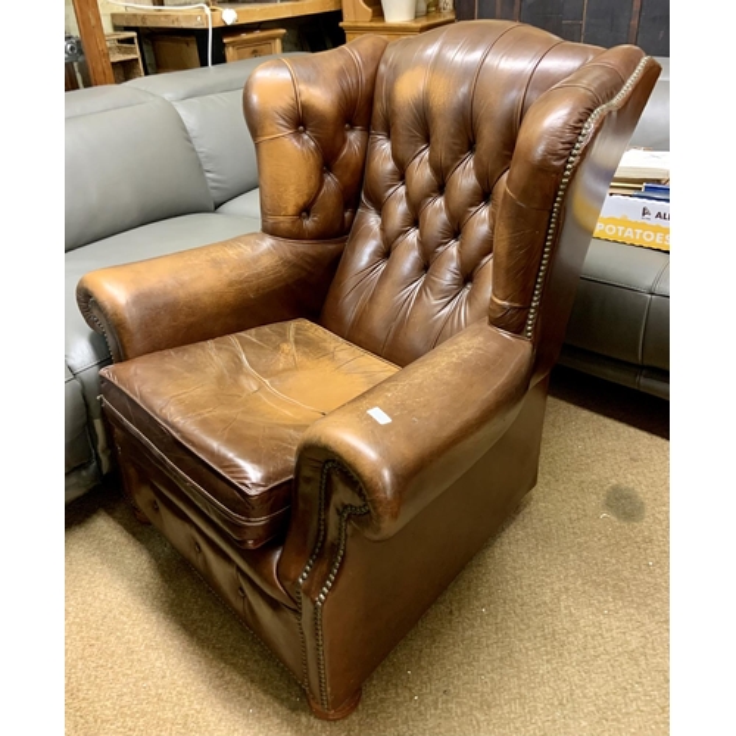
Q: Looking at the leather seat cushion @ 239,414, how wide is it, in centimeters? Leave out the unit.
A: 49.8
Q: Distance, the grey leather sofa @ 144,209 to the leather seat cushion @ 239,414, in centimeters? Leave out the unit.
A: 98.3
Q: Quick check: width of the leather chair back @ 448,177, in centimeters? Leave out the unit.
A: 74.8
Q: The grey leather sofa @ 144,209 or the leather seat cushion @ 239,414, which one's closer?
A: leather seat cushion
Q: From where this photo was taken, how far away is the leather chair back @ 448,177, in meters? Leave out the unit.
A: 2.070
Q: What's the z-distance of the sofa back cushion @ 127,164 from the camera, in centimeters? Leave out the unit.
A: 259.3
